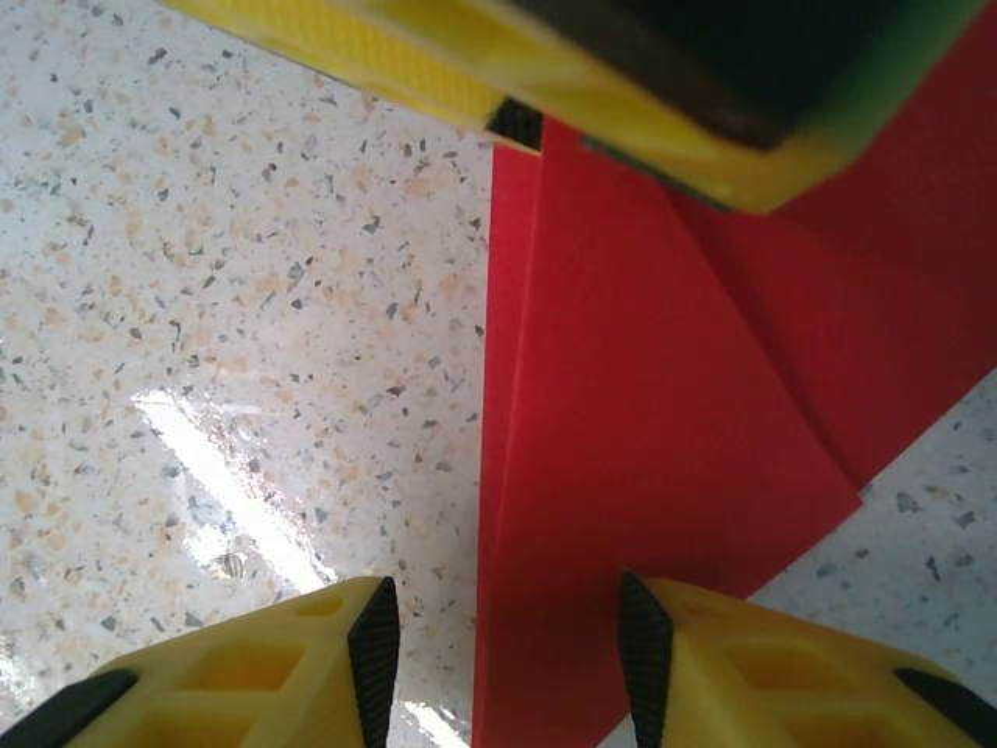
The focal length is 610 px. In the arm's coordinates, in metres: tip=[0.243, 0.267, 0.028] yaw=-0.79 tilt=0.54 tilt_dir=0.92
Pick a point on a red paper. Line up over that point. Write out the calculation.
Red paper: at (662, 455)
Where the gripper would land: (516, 581)
Offset right in the image: about 0.026 m
Offset up in the image: about 0.022 m
Image right, in the arm's axes = (cos(yaw), sin(yaw)) = (cos(-0.79), sin(-0.79)) = (0.704, -0.710)
Image up, in the arm's axes = (-sin(yaw), cos(yaw)) = (0.710, 0.704)
Move = offset right * image right + offset up * image up = 0.026 * (0.704, -0.710) + 0.022 * (0.710, 0.704) = (0.034, -0.003) m
Target = tip + move = (0.243, 0.267) + (0.034, -0.003) = (0.277, 0.264) m
Distance to move = sqrt(0.034^2 + (-0.003)^2) = 0.034 m
Lined up before the move (within 0.02 m)? 0.034 >= 0.02, so no
